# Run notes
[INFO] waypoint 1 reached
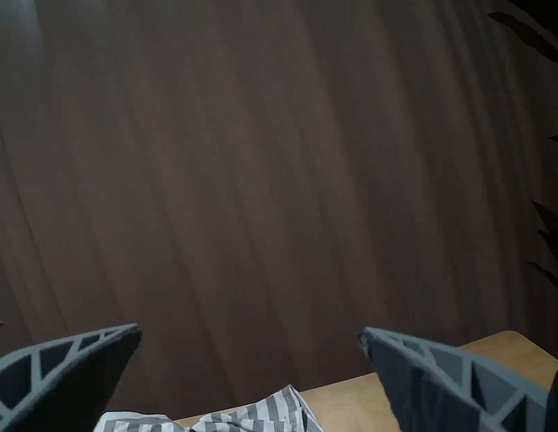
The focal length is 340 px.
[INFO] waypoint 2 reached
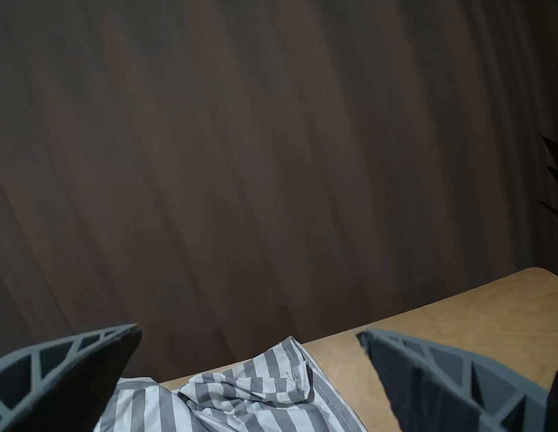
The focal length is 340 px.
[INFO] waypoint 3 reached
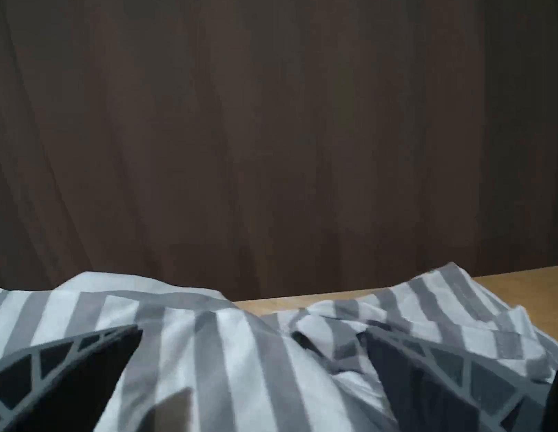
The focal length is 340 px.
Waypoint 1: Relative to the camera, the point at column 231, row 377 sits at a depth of 104.5 cm.
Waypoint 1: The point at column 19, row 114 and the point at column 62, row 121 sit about 17.4 cm from each other.
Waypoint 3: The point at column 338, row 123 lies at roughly 72.0 cm from the camera.
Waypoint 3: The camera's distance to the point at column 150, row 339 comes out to 15.2 cm.
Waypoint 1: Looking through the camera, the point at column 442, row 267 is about 97.8 cm away.
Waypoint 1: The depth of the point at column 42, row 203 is 98.2 cm.
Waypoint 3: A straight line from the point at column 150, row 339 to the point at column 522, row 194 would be 87.9 cm long.
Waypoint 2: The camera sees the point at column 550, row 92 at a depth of 84.3 cm.
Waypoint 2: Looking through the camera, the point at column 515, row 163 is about 89.2 cm away.
